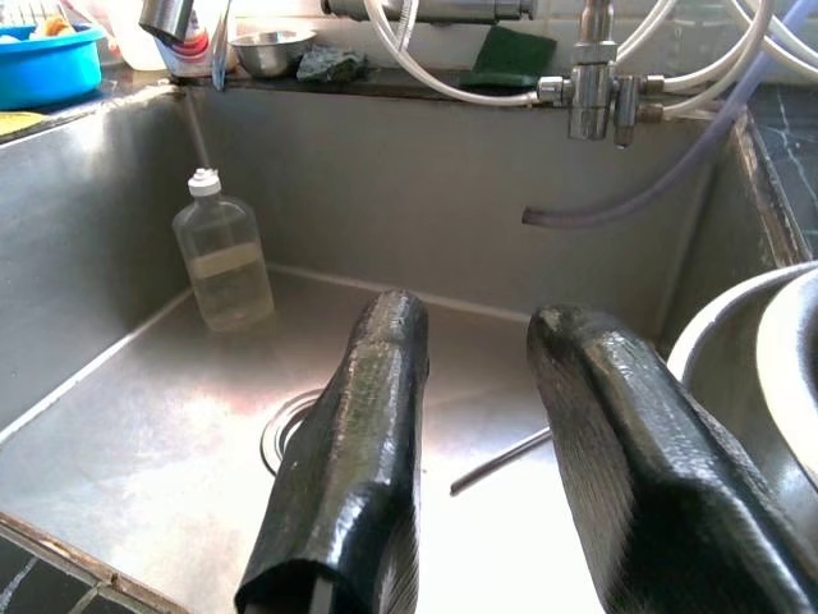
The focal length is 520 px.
Q: Quick question, how long is the bottle located at (217,230)? Measure in metres. Return JSON.
A: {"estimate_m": 0.165}
Q: how wide is the steel bowl, more than 0.037 m? Return JSON.
A: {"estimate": true}
Q: Edge to edge, how wide is the bottle located at (217,230)? Measure in metres. Return JSON.
A: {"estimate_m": 0.074}
Q: Tell me how far it is between the bottle located at (217,230) and the steel bowl located at (269,54). Measure in metres. Return JSON.
A: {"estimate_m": 0.172}
Q: i need the depth for the steel bowl
Measure in metres. Return JSON.
A: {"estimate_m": 0.482}
